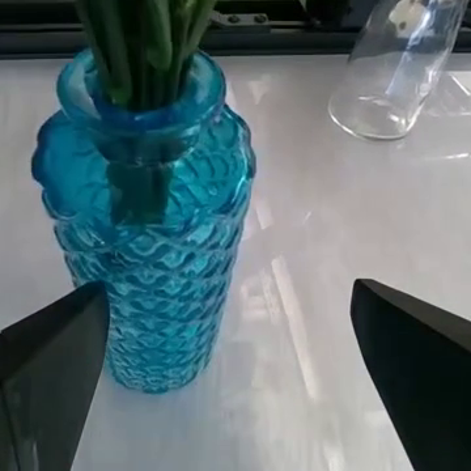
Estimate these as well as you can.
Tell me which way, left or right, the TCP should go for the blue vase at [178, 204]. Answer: left
